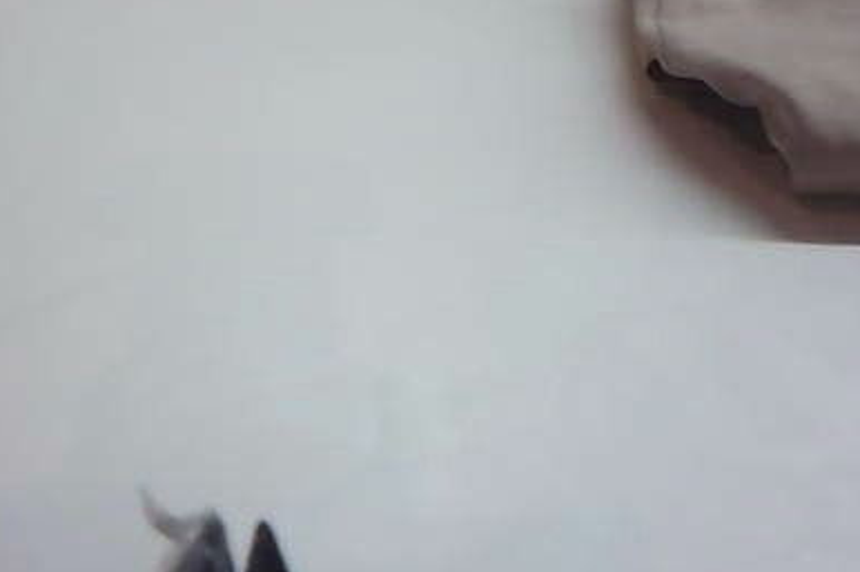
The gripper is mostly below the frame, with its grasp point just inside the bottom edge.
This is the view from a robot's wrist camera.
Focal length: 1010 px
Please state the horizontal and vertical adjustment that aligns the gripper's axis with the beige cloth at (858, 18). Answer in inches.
7.5 to the right and 2.0 down
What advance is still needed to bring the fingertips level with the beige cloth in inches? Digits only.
10.7
